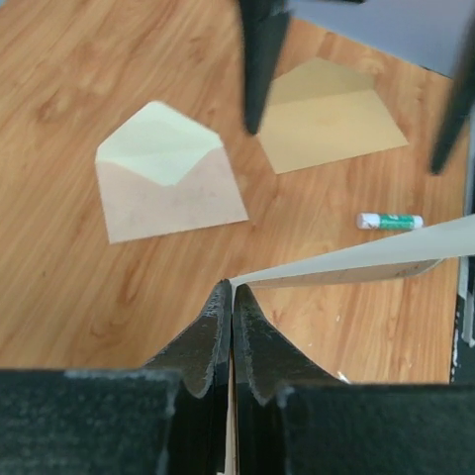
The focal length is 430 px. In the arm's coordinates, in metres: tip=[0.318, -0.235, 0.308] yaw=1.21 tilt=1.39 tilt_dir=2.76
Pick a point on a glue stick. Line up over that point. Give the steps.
Glue stick: at (369, 220)
Spot straight below the gripper: (190, 406)
Gap right in the picture ≈ 0.205 m
Gap up in the picture ≈ 0.219 m
Picture right, in the arm's axes = (cos(yaw), sin(yaw)) = (cos(1.21), sin(1.21)) = (0.353, 0.936)
Picture up, in the arm's axes = (-sin(yaw), cos(yaw)) = (-0.936, 0.353)
Move = gap right · picture right + gap up · picture up = 0.205 · (0.353, 0.936) + 0.219 · (-0.936, 0.353) = (-0.133, 0.269) m
Goal = tip + move = (0.318, -0.235) + (-0.133, 0.269) = (0.185, 0.034) m
Distance to move = √((-0.133)² + 0.269²) = 0.300 m
Lined up before moving (within 0.02 m)? 0.300 ≥ 0.02, so no
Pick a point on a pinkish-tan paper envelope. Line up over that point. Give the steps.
Pinkish-tan paper envelope: at (165, 177)
Spot straight below the gripper: (190, 406)
Gap right in the picture ≈ -0.046 m
Gap up in the picture ≈ 0.257 m
Picture right, in the arm's axes = (cos(yaw), sin(yaw)) = (cos(1.21), sin(1.21)) = (0.353, 0.936)
Picture up, in the arm's axes = (-sin(yaw), cos(yaw)) = (-0.936, 0.353)
Move = gap right · picture right + gap up · picture up = -0.046 · (0.353, 0.936) + 0.257 · (-0.936, 0.353) = (-0.257, 0.048) m
Goal = tip + move = (0.318, -0.235) + (-0.257, 0.048) = (0.061, -0.187) m
Distance to move = √((-0.257)² + 0.048²) = 0.261 m
Lined up before moving (within 0.02 m)? 0.261 ≥ 0.02, so no
